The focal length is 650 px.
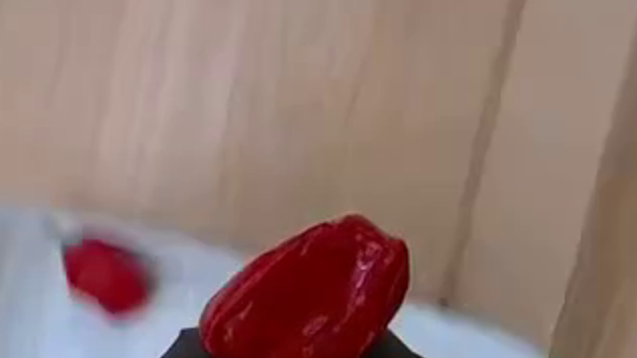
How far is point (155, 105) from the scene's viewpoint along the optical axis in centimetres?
24.7

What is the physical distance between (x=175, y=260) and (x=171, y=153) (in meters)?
0.041

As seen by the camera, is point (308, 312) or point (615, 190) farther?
point (615, 190)

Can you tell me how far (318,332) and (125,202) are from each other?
0.171 m

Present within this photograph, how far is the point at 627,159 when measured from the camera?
27.0cm

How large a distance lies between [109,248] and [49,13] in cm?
9.2

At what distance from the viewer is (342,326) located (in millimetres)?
93

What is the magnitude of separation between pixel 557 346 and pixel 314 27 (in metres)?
0.157

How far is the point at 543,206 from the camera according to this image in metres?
0.266

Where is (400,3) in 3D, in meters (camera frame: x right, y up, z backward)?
(0.029, 0.064, -0.258)

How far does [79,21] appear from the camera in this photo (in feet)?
0.799

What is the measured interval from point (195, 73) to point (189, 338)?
0.169m

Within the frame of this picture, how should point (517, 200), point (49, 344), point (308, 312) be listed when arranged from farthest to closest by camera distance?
point (517, 200), point (49, 344), point (308, 312)

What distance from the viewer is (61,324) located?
0.798 ft

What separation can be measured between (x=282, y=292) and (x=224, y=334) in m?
0.011

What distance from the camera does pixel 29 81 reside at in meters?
0.241

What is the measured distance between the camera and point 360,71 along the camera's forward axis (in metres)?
0.257

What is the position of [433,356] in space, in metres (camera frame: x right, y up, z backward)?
(0.044, -0.069, -0.257)

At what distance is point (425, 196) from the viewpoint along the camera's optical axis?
260 mm

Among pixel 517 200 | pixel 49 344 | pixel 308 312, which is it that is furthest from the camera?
pixel 517 200

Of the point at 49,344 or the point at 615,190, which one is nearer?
the point at 49,344

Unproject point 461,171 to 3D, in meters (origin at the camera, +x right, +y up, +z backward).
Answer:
(0.053, 0.002, -0.262)

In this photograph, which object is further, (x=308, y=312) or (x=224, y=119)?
(x=224, y=119)
